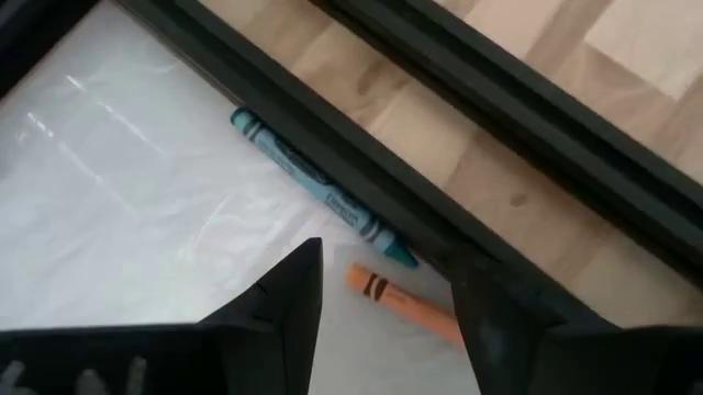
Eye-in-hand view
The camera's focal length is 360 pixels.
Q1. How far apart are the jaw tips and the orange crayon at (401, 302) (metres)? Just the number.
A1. 0.030

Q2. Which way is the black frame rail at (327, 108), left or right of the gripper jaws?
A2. left

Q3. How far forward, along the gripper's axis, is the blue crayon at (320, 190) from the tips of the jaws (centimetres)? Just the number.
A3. 3.7

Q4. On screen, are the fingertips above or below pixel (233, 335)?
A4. above

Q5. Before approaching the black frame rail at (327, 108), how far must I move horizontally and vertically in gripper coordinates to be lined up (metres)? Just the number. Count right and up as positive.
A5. (-0.021, 0.041)

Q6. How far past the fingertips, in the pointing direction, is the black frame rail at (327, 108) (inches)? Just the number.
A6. 1.7

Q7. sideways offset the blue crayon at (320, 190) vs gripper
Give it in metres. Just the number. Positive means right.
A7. -0.025

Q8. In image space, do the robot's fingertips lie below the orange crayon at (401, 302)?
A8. no

